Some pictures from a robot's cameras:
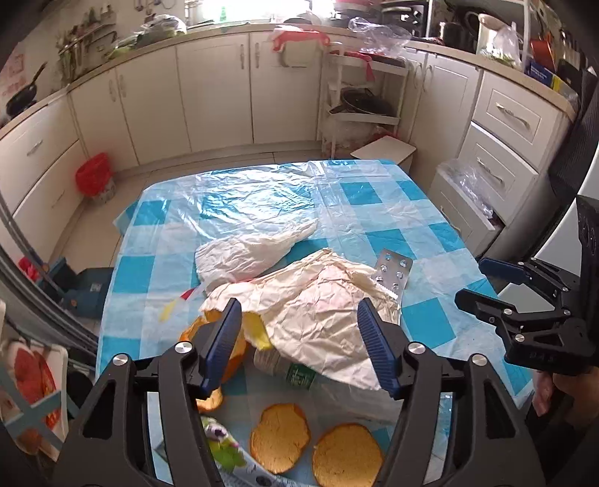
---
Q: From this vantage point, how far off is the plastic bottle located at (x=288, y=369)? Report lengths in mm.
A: 146 millimeters from the camera.
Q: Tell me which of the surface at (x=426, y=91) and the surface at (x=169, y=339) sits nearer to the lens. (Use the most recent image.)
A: The surface at (x=169, y=339), by the look of it.
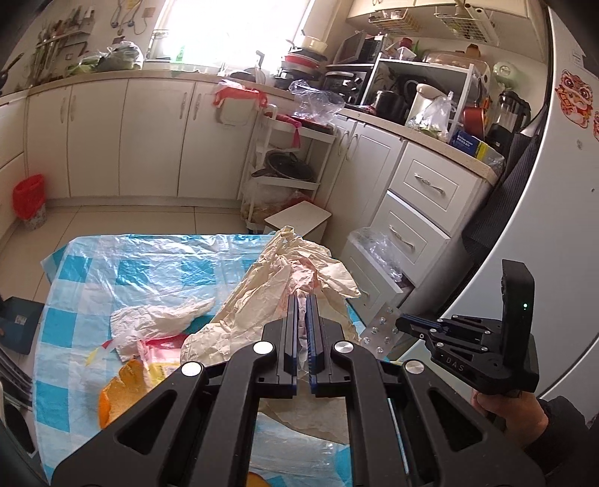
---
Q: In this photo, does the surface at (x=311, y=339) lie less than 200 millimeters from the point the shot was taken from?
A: Yes
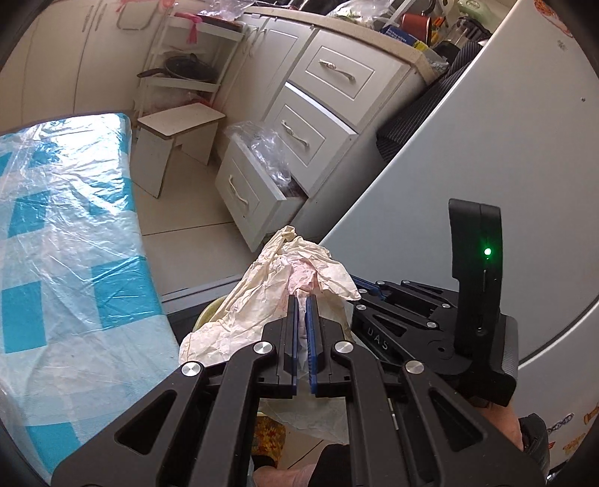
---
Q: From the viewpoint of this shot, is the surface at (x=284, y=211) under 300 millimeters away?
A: No
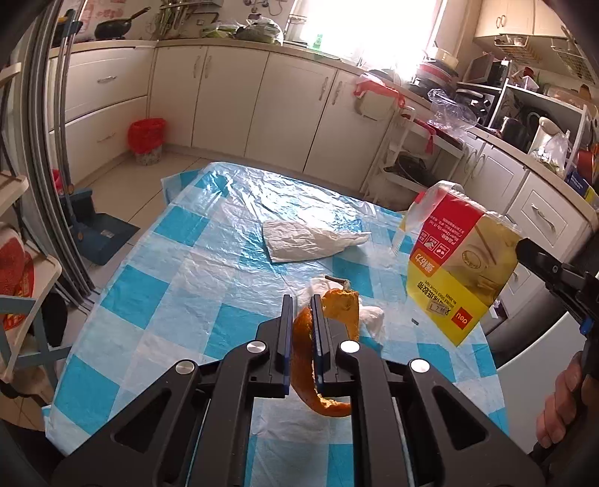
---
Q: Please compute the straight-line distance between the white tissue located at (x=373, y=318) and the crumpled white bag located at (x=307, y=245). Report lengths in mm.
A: Roughly 123 millimeters.
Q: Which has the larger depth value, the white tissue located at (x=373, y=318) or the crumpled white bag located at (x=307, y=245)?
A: The crumpled white bag is more distant.
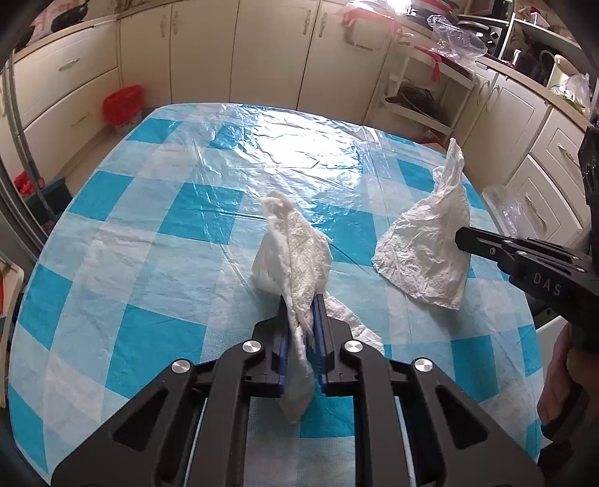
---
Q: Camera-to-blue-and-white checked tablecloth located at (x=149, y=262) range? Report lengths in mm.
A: About 128 millimeters from the camera.
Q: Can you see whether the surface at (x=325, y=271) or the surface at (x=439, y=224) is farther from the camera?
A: The surface at (x=439, y=224) lies farther out.
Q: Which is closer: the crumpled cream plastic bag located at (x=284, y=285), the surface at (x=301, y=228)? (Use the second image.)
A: The crumpled cream plastic bag located at (x=284, y=285), it seems.
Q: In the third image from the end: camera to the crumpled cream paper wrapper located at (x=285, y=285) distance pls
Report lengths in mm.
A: It's 138 millimeters away.
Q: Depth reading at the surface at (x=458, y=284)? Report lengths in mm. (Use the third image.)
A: It's 274 millimeters away.
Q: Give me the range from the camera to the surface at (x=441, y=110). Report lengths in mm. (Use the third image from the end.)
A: Looks like 237 millimeters.
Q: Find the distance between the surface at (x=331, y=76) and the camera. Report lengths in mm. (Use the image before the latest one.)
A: The camera is 958 millimeters from the surface at (x=331, y=76).
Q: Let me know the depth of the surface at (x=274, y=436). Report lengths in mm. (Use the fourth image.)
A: It's roughly 124 millimeters from the lens.
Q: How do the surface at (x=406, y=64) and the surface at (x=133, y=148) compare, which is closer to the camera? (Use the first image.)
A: the surface at (x=406, y=64)
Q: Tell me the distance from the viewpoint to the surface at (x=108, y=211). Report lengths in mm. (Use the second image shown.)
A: The depth is 994 millimeters.
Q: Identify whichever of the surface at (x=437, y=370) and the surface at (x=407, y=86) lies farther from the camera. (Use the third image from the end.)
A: I think the surface at (x=407, y=86).
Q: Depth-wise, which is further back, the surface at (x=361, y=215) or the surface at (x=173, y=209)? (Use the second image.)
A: The surface at (x=173, y=209).
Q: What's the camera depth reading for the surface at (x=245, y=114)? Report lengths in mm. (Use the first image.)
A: 1086 millimeters or so.
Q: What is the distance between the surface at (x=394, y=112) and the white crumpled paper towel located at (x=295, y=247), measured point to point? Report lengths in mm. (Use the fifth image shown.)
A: Approximately 989 millimeters.
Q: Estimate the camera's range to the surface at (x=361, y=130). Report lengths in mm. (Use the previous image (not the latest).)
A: Roughly 1121 millimeters.
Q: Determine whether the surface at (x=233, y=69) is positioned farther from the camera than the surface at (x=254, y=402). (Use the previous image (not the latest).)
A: Yes
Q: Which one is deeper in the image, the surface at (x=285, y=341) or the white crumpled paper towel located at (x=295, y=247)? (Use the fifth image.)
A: The white crumpled paper towel located at (x=295, y=247) is the farther one.
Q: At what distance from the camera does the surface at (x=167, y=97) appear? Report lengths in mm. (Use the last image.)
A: Close to 969 millimeters.
